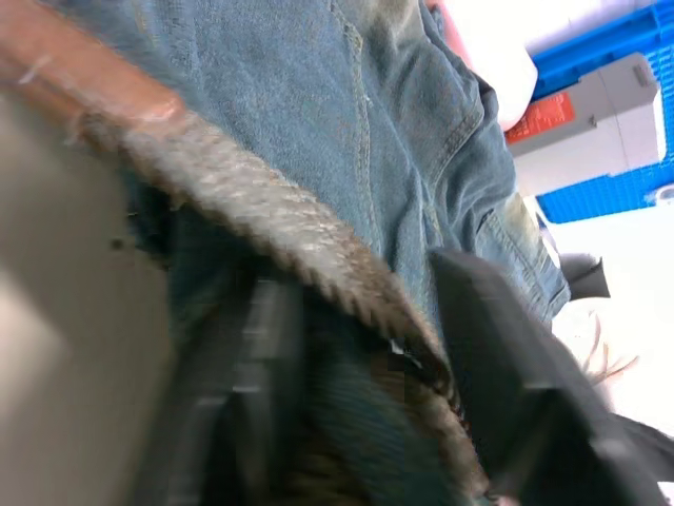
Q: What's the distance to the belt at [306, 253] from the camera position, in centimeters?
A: 7.2 cm
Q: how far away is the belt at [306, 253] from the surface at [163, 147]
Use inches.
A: 1.1 in
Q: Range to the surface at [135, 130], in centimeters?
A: 6.0 cm
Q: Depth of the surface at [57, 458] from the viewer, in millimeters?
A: 83 mm
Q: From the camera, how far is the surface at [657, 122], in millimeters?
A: 491 mm
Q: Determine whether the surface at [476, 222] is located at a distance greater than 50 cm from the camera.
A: nope
